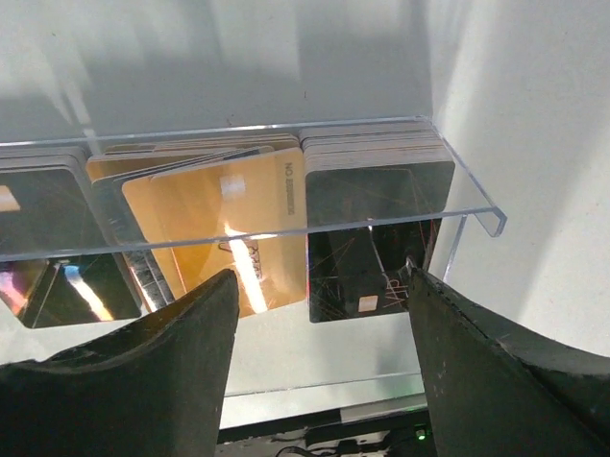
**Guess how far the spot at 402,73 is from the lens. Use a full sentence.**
Looking through the camera, the spot at 402,73 is about 15.3 centimeters away.

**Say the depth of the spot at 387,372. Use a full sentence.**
Along the camera's viewing axis, the spot at 387,372 is 31.0 centimeters out.

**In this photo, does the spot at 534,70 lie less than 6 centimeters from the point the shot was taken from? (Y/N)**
N.

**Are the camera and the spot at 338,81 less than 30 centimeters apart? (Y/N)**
Y.

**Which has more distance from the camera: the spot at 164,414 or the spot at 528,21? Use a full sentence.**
Between the spot at 528,21 and the spot at 164,414, the more distant from the lens is the spot at 528,21.

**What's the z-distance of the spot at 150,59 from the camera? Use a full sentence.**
From the viewpoint of this photo, the spot at 150,59 is 14.1 centimeters away.

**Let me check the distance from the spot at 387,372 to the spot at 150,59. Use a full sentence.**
Measured point to point, the spot at 387,372 and the spot at 150,59 are 26.4 centimeters apart.

